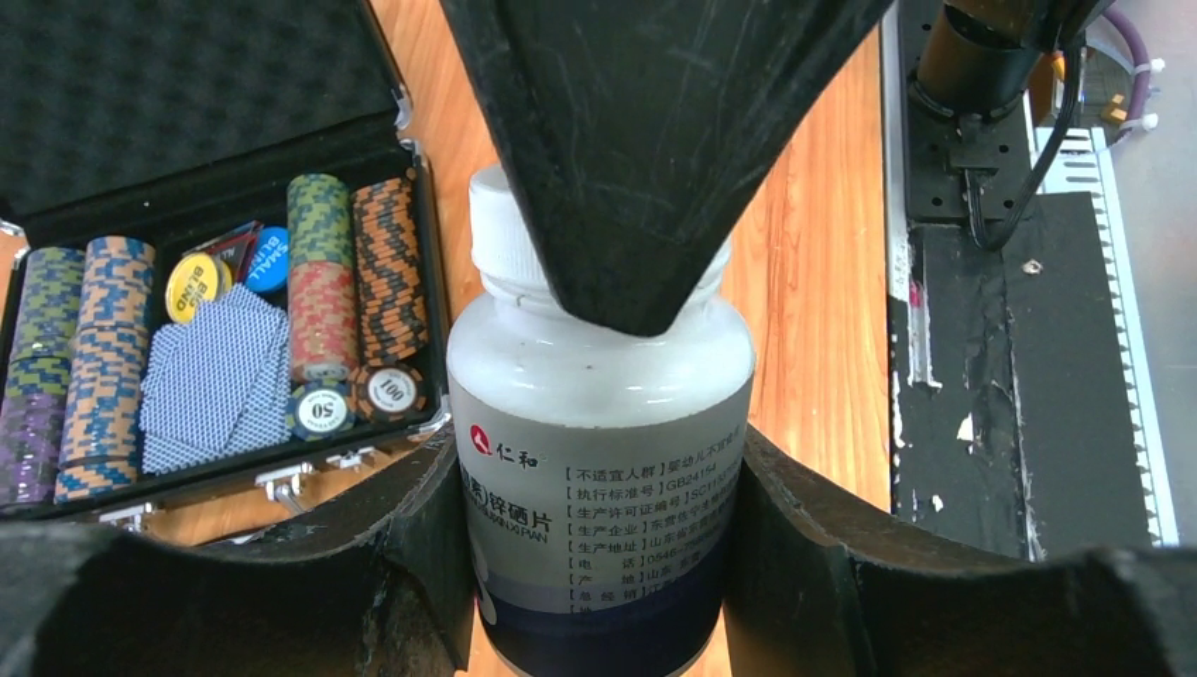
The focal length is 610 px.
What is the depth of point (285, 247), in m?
0.419
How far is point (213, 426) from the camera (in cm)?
36.1
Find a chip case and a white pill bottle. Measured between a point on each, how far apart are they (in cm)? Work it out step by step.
Chip case: pixel (213, 353), depth ≈ 38.0 cm
White pill bottle: pixel (600, 422), depth ≈ 7.9 cm
Difference across the image ≈ 24.7 cm
Depth difference = 38.0 − 7.9 = 30.1 cm
Straight-line distance = √(difference across the image² + depth difference²) = √(24.7² + 30.1²) = 38.9 cm
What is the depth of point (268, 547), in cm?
6.2
